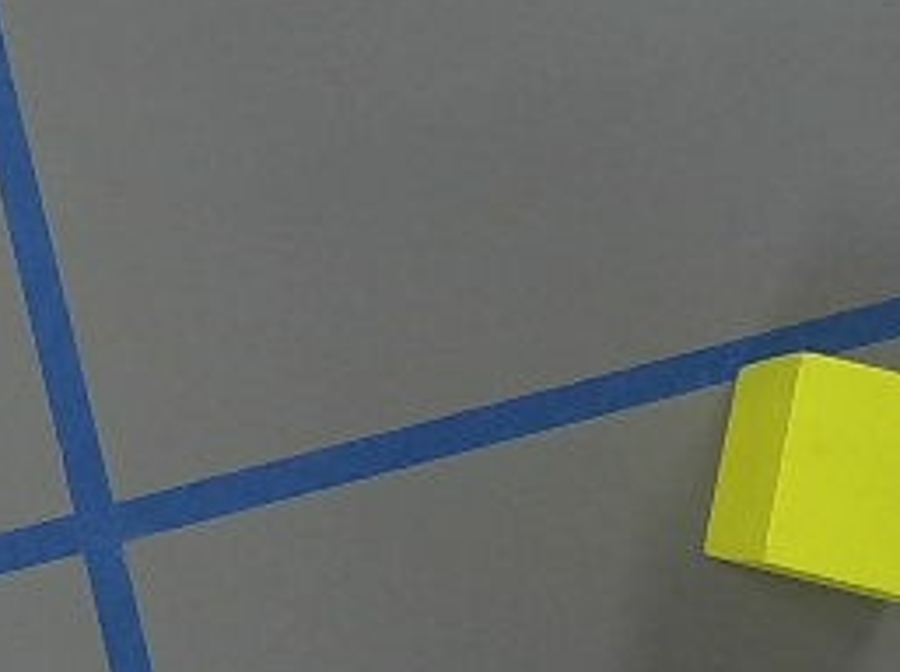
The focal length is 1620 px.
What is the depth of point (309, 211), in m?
0.422
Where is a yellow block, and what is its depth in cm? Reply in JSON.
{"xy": [856, 467], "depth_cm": 36.8}
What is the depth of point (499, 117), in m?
0.428
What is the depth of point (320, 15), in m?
0.431
